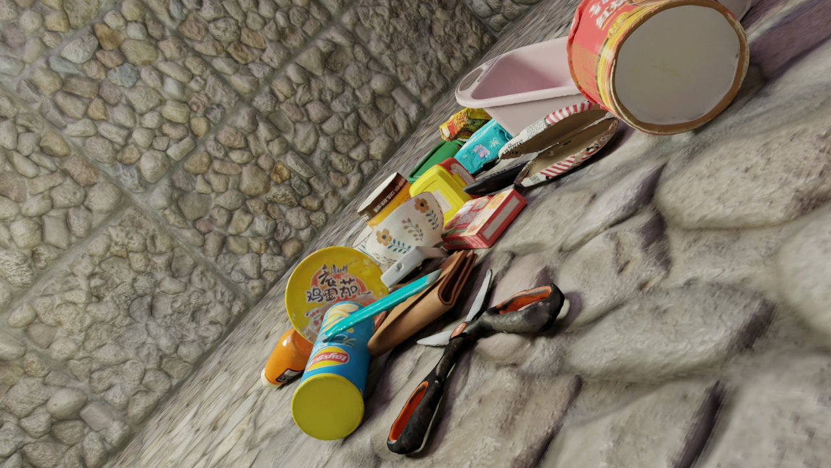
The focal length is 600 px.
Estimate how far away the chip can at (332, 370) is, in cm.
68.0
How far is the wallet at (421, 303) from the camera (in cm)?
66.8
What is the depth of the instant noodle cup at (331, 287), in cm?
84.6
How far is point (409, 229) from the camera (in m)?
0.743
